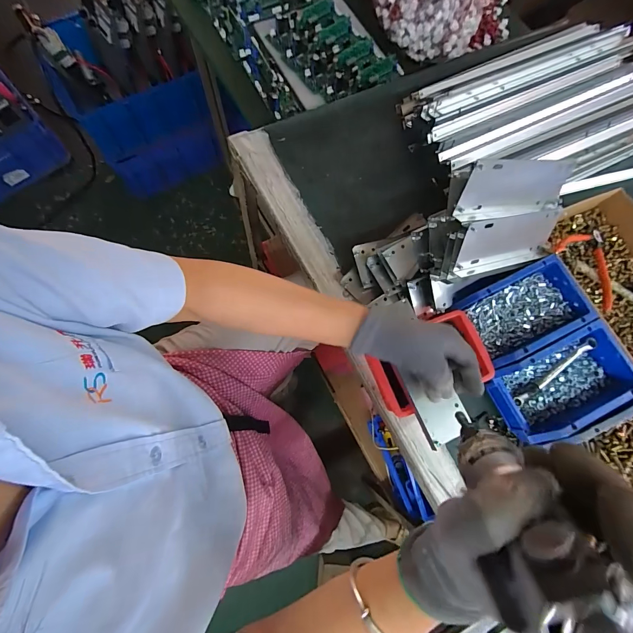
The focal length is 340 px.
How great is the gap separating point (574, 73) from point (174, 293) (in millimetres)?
714

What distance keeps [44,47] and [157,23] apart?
0.354 metres

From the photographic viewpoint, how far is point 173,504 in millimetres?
272

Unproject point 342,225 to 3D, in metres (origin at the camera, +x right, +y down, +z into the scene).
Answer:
(0.042, -0.147, 0.540)

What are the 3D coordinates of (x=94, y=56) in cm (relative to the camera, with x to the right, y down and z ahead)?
(-77.7, -90.9, 117.1)

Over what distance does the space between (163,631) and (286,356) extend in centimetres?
45.3

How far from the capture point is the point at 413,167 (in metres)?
0.565

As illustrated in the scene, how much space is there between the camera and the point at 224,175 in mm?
1407

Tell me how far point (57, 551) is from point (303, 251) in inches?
16.65

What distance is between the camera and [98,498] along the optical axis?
20.6 centimetres

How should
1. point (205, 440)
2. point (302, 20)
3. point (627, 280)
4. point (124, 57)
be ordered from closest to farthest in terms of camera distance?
point (205, 440) < point (627, 280) < point (302, 20) < point (124, 57)

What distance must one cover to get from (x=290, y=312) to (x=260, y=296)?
0.114 ft

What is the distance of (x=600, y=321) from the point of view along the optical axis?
17.44 inches

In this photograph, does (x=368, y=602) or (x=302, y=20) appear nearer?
(x=368, y=602)

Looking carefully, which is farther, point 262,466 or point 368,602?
point 262,466

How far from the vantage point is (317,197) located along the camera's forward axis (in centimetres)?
55.2

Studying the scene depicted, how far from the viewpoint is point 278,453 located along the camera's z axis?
2.350 ft

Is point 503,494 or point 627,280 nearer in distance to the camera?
point 503,494

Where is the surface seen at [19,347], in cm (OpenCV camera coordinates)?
(-18.2, 1.9, 20.5)

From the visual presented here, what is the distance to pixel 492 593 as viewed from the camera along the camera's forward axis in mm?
153

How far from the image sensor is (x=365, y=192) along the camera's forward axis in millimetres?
553

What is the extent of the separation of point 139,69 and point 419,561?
1.608 m

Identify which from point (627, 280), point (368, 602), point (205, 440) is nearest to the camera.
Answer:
point (368, 602)
